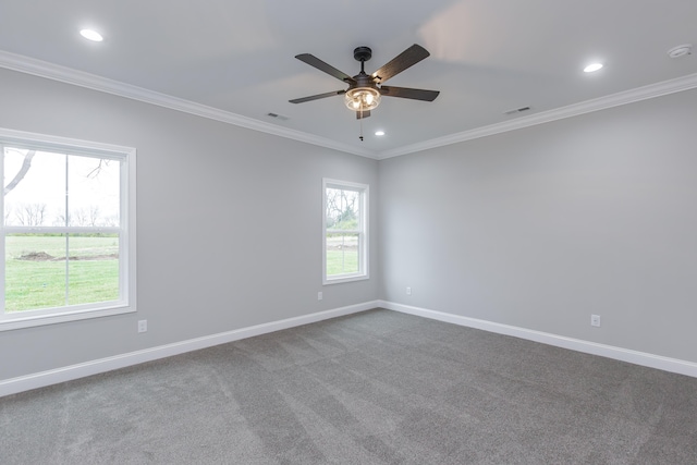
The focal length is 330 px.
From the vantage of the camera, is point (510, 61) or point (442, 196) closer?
point (510, 61)

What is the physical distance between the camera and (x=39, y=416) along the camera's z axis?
2.37m

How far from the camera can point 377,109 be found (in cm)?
378

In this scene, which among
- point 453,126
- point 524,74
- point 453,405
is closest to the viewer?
point 453,405

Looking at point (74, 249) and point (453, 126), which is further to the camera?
point (453, 126)

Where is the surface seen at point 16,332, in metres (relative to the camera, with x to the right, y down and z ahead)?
(-2.75, 0.83, 2.73)

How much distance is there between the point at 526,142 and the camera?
4.13 m

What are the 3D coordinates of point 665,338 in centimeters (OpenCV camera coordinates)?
(309, 103, 321)

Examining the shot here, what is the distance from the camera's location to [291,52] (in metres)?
2.61

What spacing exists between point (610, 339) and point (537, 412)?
1.78 m

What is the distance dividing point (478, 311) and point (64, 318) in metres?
4.63

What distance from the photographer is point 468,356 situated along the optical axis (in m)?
3.53

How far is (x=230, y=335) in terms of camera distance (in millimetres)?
3951

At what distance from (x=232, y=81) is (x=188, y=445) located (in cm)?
295

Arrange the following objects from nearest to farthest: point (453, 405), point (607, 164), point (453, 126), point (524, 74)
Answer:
point (453, 405) < point (524, 74) < point (607, 164) < point (453, 126)

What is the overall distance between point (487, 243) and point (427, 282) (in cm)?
111

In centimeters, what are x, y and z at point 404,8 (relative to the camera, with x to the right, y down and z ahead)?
(36, -144, 211)

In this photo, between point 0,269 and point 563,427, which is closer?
point 563,427

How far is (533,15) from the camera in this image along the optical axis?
2.18m

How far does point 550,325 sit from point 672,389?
3.96 feet

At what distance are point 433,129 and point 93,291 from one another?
170 inches

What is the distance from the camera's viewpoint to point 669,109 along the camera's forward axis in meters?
3.19

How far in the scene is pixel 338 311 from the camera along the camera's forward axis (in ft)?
16.8
